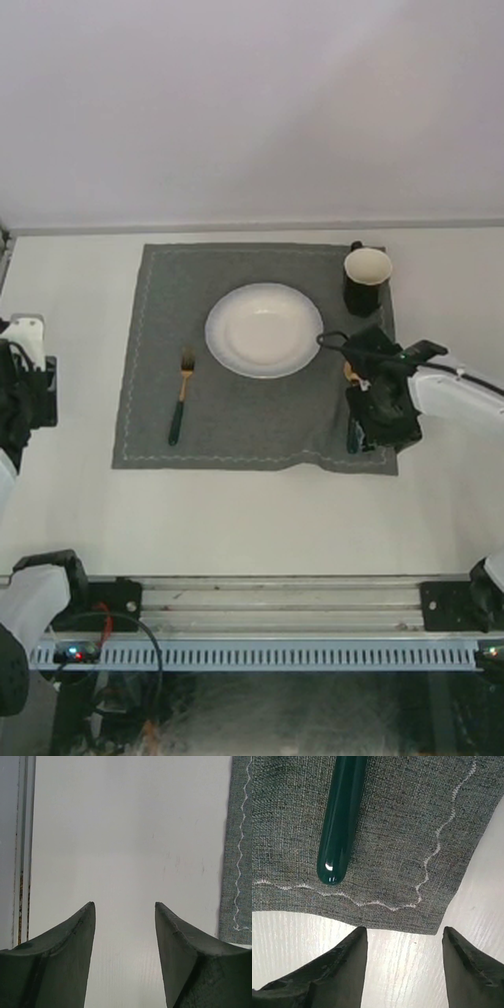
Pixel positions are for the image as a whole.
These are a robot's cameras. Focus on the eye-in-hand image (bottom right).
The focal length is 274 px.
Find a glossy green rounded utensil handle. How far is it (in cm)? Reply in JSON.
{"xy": [344, 809], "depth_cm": 12.9}
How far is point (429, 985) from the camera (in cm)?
23.2
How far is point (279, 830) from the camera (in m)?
0.14
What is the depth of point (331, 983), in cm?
7.6
